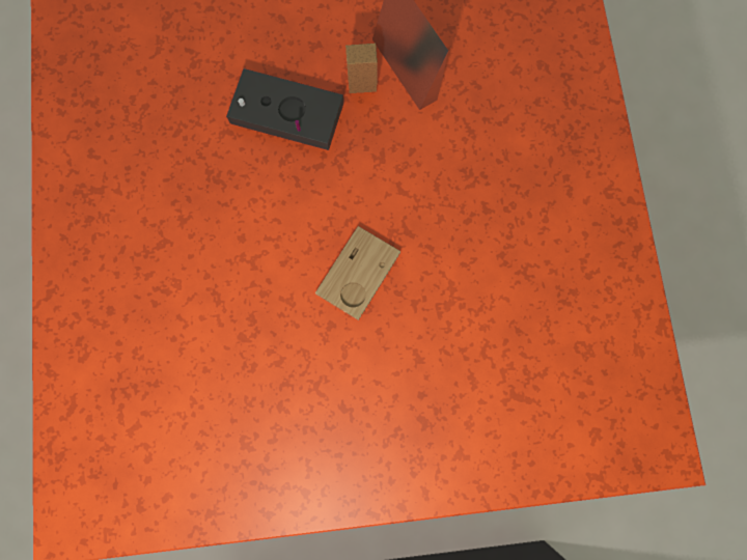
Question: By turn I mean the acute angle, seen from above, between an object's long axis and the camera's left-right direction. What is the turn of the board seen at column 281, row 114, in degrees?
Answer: around 16 deg

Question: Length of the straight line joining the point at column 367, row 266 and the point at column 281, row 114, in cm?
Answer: around 21 cm

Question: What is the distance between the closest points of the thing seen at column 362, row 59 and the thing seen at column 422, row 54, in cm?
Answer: around 2 cm

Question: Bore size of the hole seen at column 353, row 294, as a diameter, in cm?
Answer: around 3 cm

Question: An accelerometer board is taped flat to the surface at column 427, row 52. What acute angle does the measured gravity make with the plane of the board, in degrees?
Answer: around 14 deg

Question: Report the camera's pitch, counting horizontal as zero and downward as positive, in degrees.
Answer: around 79 deg

